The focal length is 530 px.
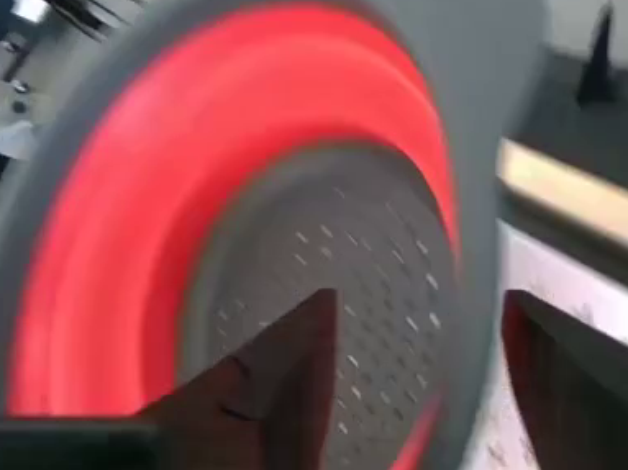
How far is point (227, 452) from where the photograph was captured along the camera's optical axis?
0.05 meters

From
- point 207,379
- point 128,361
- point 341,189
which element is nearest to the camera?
point 207,379

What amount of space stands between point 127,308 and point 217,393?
0.480 feet

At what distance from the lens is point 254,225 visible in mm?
196

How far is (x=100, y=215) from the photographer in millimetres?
204

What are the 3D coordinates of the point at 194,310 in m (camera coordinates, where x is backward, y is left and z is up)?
(-0.204, 0.044, -0.028)

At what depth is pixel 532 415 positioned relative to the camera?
0.09 metres

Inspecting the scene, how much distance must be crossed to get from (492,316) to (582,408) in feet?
0.10

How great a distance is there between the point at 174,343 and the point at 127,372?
0.060 feet

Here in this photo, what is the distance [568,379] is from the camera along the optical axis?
75 millimetres

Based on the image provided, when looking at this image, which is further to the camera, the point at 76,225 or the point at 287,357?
the point at 76,225

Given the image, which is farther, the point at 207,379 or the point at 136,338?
the point at 136,338

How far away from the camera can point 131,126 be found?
19.7 cm

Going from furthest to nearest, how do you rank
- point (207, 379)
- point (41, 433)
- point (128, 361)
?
point (128, 361) → point (207, 379) → point (41, 433)

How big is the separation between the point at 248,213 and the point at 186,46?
0.06m

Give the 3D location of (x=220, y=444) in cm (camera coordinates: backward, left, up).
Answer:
(-4.9, 0.8, -1.9)

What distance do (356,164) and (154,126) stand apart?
7.7cm

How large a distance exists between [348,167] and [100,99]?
93 millimetres

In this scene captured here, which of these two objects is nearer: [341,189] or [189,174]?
[341,189]

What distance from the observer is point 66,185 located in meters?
0.20

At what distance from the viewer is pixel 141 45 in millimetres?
187

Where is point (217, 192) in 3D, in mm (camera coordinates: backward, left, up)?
(-200, 35, 16)

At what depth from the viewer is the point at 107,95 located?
0.639 ft
